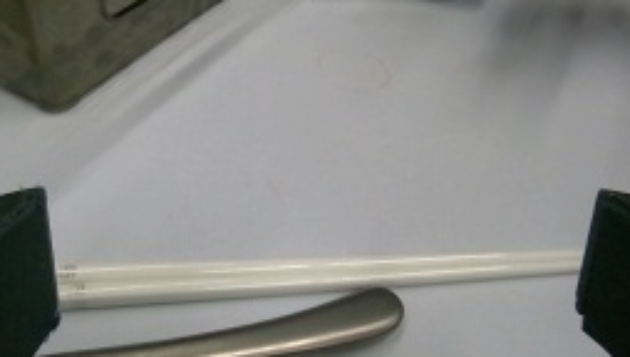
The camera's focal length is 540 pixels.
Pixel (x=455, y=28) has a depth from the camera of 352 millimetres.
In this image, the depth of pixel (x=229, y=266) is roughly 193 millimetres.
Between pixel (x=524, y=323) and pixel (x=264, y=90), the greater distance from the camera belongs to pixel (x=264, y=90).
